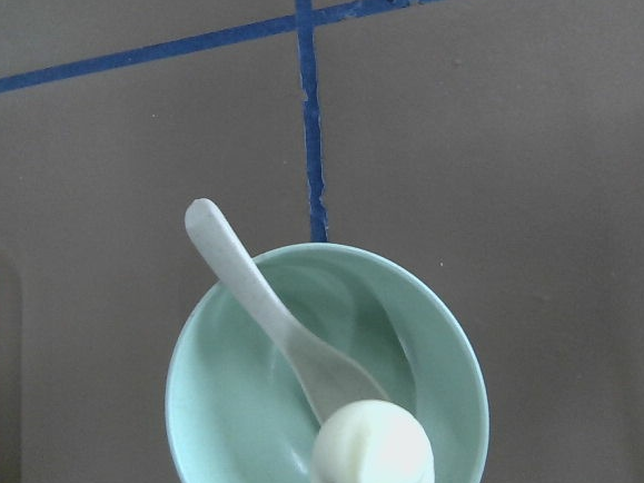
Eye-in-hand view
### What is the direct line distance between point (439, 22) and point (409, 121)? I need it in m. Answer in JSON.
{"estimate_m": 0.055}

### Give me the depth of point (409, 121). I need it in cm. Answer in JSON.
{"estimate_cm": 27.0}

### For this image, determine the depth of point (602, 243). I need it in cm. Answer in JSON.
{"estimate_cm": 24.1}

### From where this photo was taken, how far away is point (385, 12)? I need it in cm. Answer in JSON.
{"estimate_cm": 27.9}

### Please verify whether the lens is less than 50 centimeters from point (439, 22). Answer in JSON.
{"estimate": true}

